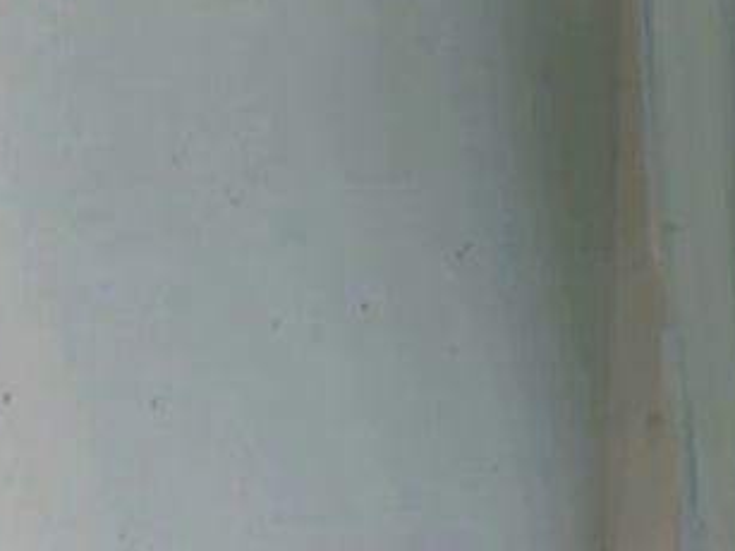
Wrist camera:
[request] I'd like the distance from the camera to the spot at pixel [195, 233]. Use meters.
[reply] around 0.242 m
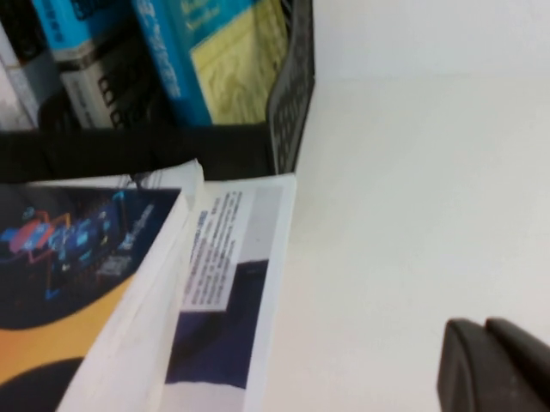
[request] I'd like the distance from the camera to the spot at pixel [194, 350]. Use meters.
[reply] around 0.256 m
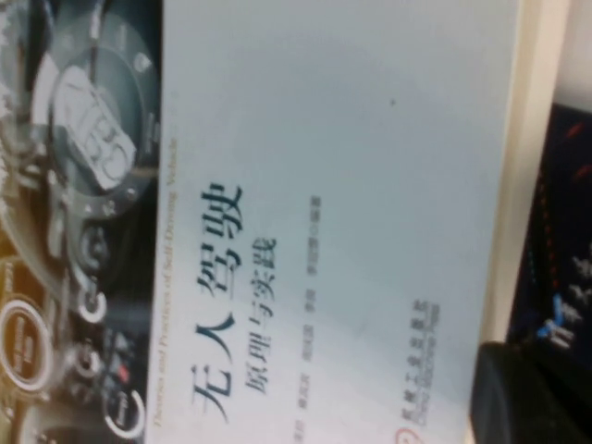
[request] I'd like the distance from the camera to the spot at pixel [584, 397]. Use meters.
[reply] around 0.092 m
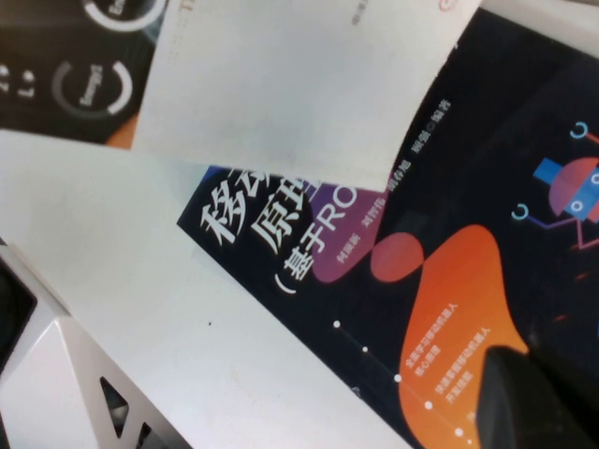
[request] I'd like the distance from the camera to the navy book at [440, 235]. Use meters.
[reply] around 0.244 m
